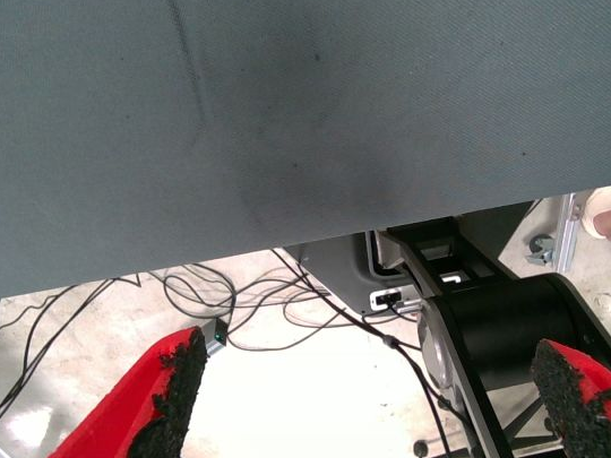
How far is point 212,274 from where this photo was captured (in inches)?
52.03

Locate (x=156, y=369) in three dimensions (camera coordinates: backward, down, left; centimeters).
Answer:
(-7.7, 2.4, 2.6)

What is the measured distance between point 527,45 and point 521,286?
0.391 metres

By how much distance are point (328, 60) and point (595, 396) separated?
146mm

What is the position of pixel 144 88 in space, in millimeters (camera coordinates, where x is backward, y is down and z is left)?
(-174, -54, 62)

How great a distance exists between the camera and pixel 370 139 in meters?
0.193

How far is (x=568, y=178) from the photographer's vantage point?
21.2 cm

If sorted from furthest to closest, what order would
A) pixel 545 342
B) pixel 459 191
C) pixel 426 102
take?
pixel 459 191 → pixel 426 102 → pixel 545 342

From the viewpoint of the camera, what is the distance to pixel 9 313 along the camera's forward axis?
4.171 ft

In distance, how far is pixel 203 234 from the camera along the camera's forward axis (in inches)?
8.32

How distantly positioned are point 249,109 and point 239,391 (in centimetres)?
156.6

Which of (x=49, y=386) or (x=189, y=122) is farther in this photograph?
(x=49, y=386)

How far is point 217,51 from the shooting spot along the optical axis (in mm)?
169

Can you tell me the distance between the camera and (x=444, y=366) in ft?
1.585

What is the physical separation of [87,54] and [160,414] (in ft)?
0.474

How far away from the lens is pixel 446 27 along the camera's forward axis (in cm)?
17.1

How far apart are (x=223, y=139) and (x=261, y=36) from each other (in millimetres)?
44

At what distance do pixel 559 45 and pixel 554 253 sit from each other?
136.7cm

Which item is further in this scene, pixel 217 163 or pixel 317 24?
pixel 217 163

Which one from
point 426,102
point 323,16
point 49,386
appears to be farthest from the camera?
point 49,386

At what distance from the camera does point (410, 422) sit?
5.813 feet

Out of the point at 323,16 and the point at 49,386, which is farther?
the point at 49,386

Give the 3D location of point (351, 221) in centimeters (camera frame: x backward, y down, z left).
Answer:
(-21.5, -0.4, -2.2)
